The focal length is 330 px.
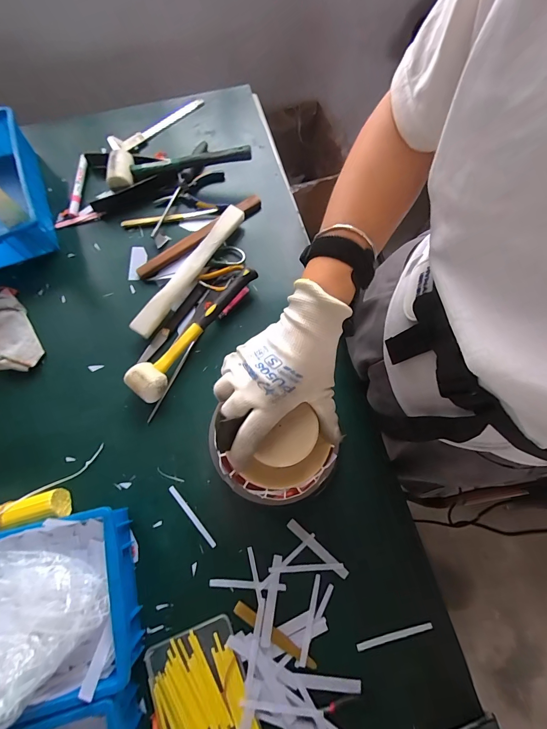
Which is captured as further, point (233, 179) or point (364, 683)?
point (233, 179)

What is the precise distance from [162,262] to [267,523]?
0.49 meters

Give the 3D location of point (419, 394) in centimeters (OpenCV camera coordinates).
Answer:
(16.2, 3.3, 36.5)

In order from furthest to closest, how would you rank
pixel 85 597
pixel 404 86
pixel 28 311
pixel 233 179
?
pixel 233 179, pixel 28 311, pixel 85 597, pixel 404 86

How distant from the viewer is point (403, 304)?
0.37 m

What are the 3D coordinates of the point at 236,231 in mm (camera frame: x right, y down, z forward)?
(-73, -260, 646)

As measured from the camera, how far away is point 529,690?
113.2 centimetres

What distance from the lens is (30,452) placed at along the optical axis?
0.54m

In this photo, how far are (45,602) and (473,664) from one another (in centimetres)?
136.3

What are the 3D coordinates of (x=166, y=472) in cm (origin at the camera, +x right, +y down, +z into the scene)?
(-17.1, 17.2, 52.5)

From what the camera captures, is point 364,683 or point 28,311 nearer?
point 364,683

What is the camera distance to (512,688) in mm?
1113

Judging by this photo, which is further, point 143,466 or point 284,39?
point 284,39

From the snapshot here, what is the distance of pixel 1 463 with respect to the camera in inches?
21.03

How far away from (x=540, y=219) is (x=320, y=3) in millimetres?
1566

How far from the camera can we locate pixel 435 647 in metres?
0.46

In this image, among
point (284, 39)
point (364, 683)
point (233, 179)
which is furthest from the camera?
point (284, 39)

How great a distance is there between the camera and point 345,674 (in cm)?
45.3

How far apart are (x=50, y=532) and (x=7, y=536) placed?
0.05 m

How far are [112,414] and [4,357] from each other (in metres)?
0.21

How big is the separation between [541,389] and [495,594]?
4.798 feet

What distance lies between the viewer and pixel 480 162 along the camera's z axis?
0.19 metres

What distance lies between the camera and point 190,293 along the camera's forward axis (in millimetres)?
612
